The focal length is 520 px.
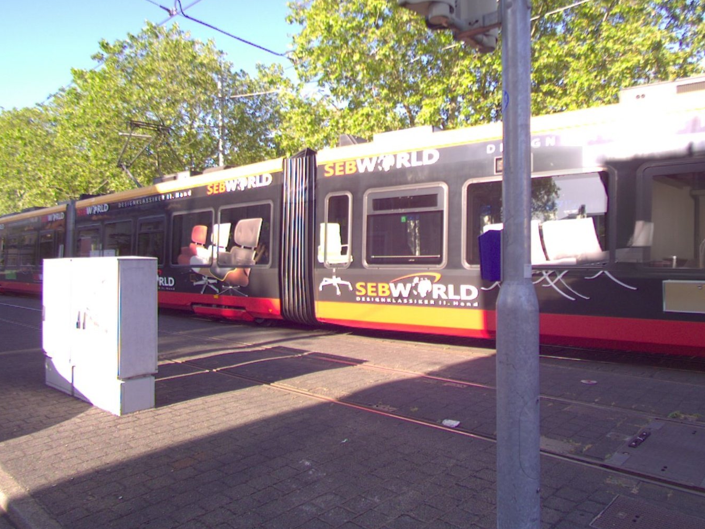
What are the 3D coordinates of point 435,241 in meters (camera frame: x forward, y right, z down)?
(9.76, 1.57, -0.42)

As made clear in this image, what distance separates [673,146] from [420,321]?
4.02 meters

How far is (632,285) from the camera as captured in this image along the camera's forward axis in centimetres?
615

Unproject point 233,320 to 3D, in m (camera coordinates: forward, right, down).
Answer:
(11.05, -2.45, 1.12)

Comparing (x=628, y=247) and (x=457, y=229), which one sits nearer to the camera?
(x=628, y=247)

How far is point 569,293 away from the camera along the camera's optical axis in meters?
6.63

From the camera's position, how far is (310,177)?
30.8ft

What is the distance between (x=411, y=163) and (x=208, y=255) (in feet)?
18.0

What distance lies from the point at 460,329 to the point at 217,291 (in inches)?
225

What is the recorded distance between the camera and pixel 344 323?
8.95 meters

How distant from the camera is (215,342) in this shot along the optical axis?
9.29 meters

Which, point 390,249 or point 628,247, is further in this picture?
point 390,249

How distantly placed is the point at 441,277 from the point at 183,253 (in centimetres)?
698

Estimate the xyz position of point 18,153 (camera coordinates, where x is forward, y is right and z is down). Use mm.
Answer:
(41545, -25723, -8316)

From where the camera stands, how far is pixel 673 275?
5949 millimetres

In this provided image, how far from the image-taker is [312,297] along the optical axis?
9.46 meters

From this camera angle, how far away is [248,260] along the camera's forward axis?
10527mm

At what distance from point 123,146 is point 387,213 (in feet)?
79.9

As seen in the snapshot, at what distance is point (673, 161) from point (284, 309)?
6.58 m

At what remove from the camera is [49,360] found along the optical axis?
25.6 ft

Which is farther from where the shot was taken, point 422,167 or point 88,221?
point 88,221

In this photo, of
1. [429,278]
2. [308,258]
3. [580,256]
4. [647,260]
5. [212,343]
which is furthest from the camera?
[212,343]

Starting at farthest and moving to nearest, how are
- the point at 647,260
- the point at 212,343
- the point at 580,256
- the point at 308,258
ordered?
1. the point at 212,343
2. the point at 308,258
3. the point at 580,256
4. the point at 647,260
